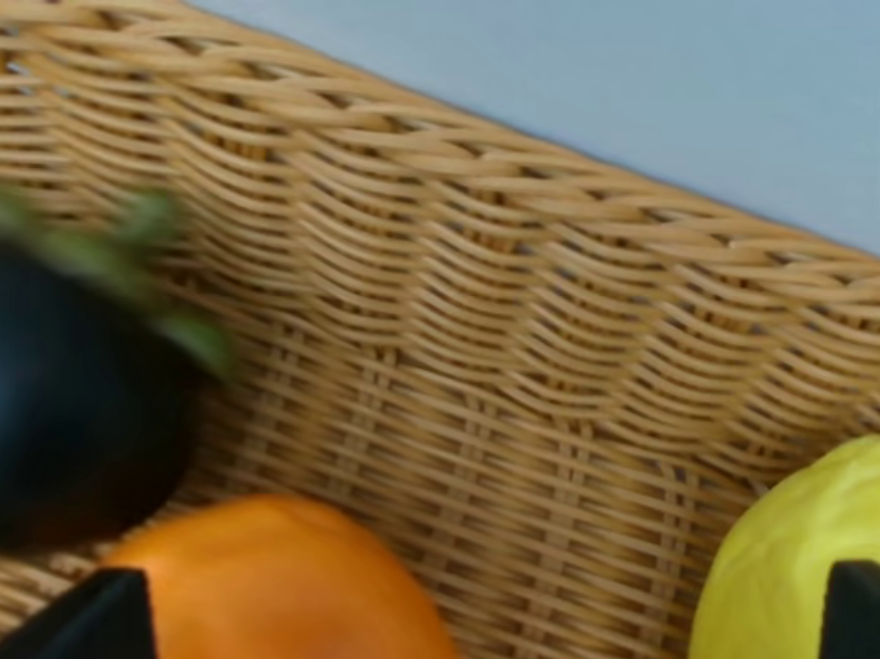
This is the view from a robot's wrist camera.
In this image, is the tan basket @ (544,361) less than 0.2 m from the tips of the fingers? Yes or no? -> Yes.
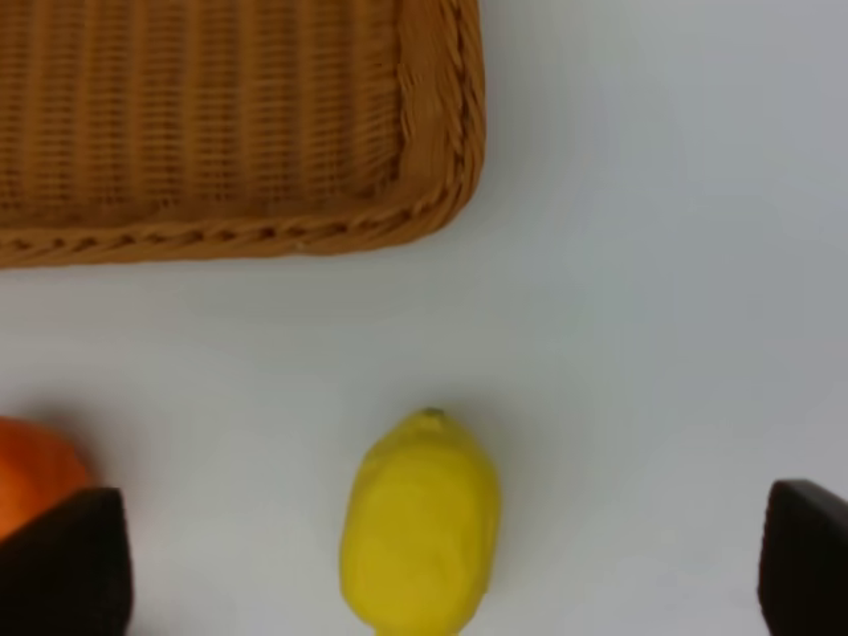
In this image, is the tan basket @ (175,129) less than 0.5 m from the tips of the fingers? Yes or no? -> Yes.
